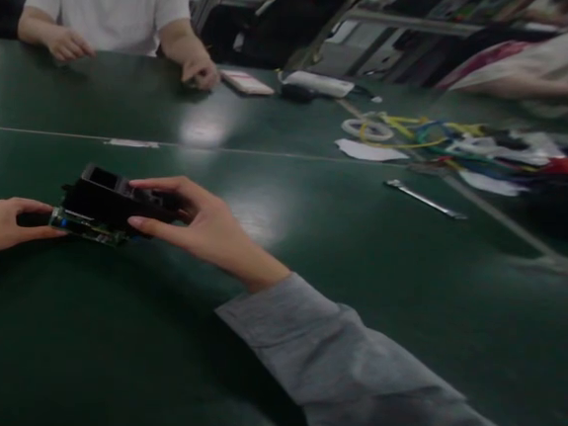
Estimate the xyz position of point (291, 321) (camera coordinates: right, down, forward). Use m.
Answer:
(0.012, 0.107, 0.275)

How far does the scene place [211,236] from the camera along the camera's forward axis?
27.8 cm

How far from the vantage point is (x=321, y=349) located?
0.879 feet

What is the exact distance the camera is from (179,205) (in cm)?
30.9

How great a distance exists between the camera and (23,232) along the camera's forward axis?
0.772ft

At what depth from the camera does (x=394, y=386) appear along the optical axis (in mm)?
254

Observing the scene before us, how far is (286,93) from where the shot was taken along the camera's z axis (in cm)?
100.4

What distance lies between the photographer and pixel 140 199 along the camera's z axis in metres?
0.269

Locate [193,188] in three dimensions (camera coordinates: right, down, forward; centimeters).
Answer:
(-6.5, -3.2, 29.2)

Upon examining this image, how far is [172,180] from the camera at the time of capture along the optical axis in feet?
0.939

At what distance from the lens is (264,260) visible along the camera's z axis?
11.30 inches
